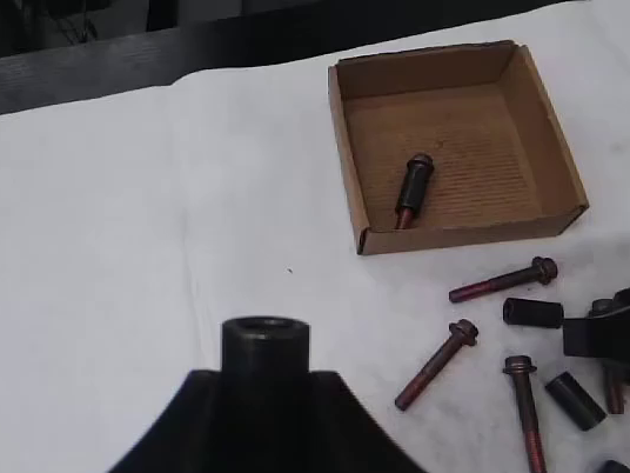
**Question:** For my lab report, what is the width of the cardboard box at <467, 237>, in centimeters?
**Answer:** Approx. 15.9 centimeters

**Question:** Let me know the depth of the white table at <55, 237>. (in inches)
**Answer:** Approx. 17.5 inches

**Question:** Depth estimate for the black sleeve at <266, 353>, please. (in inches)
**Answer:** Approx. 4.2 inches

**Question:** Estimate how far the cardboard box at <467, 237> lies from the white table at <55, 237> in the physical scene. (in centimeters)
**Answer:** Approx. 30.3 centimeters

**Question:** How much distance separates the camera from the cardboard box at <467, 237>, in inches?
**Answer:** Approx. 16.2 inches

